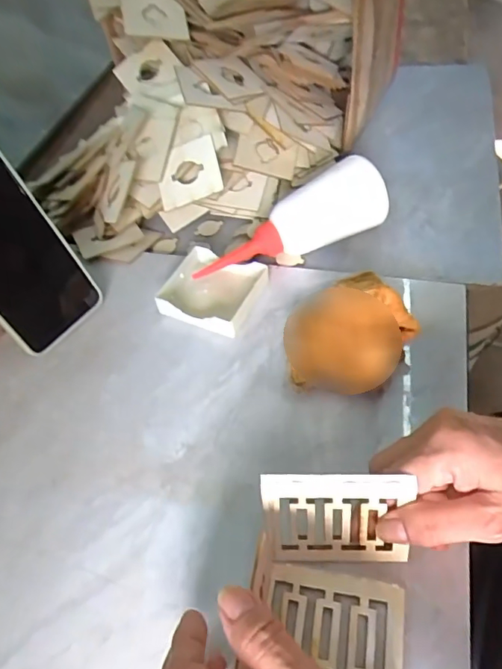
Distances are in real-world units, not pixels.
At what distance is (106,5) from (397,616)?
0.639 metres

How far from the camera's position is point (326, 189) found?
17.85 inches

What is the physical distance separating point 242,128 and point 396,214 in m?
0.180

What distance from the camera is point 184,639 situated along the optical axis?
0.241 metres

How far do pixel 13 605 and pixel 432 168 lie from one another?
0.518 metres

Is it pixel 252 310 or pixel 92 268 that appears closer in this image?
pixel 252 310

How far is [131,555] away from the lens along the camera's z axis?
0.316 m

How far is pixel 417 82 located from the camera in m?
0.655

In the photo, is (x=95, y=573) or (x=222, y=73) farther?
(x=222, y=73)

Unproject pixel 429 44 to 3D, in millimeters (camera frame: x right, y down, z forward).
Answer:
(274, -446, 788)

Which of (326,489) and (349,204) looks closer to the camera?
(326,489)

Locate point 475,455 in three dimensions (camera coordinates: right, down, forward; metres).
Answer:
(0.111, 0.060, 0.253)

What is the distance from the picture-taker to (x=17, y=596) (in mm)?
306

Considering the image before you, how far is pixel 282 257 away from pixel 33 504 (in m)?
0.284

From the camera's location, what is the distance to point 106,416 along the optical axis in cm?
38.3

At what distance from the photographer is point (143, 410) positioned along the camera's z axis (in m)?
0.382

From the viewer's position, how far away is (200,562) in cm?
31.0

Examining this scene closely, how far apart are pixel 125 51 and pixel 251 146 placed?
203 millimetres

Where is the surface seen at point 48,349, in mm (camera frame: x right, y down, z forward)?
(-168, 13, 426)

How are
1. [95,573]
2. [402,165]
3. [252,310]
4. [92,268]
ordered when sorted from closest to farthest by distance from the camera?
[95,573] → [252,310] → [92,268] → [402,165]

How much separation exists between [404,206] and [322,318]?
0.191 meters

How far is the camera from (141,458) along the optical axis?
35.7cm

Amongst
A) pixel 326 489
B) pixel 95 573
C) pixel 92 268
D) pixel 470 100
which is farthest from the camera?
pixel 470 100
